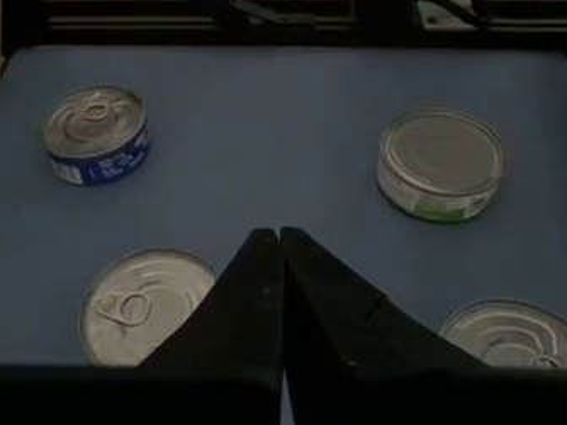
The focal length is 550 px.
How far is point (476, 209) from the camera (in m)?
0.370
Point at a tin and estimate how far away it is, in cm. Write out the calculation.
Pixel: (97, 136)
Opposite edges: (46, 144), (147, 126)
Apparent span = √((147 - 46)² + (144 - 126)²) = 103 px
Physical span ≈ 7.8 cm
Depth = focal length · physical span / apparent span = 550 · 7.8 / 103 = 41.7 cm
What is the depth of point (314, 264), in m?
0.088
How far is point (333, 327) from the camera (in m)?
0.068
